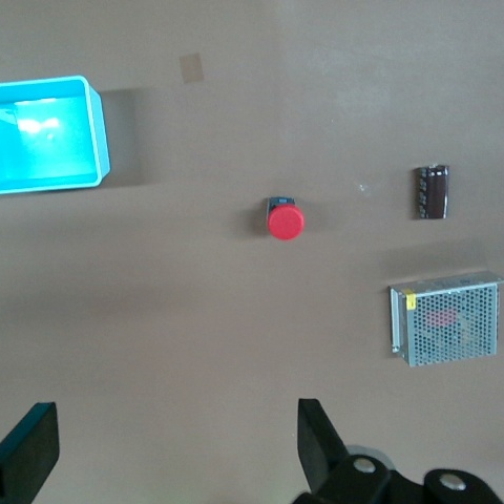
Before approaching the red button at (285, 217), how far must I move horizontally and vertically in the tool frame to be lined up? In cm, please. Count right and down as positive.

(9.3, -7.9)

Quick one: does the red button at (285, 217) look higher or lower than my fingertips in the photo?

higher

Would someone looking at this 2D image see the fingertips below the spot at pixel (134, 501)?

no

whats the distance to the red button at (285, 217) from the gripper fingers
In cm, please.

29.8

